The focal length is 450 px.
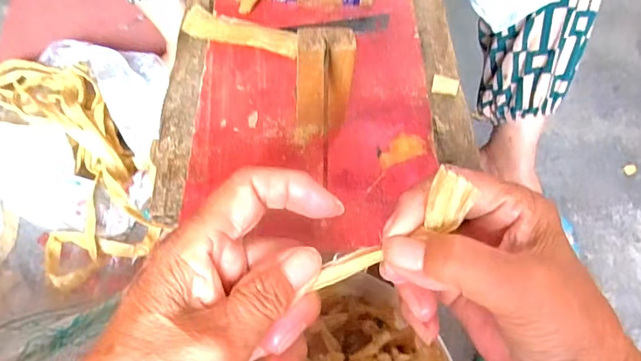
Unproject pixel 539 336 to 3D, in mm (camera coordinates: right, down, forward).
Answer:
(84, 60, 172)

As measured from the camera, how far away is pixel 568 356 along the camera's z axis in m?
0.17

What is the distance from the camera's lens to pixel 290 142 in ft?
1.02

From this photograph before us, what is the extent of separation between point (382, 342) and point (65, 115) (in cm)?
65.2

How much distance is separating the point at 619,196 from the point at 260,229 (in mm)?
823

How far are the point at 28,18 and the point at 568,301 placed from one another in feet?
3.92

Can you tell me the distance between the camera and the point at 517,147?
727 mm

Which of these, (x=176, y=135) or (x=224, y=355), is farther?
(x=176, y=135)

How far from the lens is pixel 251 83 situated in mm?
336

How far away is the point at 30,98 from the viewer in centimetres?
81.5

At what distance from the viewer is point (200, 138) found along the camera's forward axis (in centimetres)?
31.0

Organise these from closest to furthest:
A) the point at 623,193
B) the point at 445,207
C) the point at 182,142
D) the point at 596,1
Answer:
1. the point at 445,207
2. the point at 182,142
3. the point at 596,1
4. the point at 623,193

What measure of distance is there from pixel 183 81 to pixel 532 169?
602 millimetres

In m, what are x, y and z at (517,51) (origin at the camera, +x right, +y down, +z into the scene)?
(0.296, -0.193, 0.673)

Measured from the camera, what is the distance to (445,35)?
388 mm

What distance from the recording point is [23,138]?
78.6 cm

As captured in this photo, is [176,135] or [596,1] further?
[596,1]

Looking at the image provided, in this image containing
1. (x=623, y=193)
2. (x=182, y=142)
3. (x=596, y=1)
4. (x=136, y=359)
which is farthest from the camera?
(x=623, y=193)

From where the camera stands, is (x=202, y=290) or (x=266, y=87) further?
(x=266, y=87)

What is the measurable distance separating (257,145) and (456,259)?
6.91 inches

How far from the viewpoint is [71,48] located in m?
0.88

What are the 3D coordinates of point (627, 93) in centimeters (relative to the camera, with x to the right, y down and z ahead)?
(66.7, -19.0, 97.3)

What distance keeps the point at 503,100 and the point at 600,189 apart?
1.005 ft
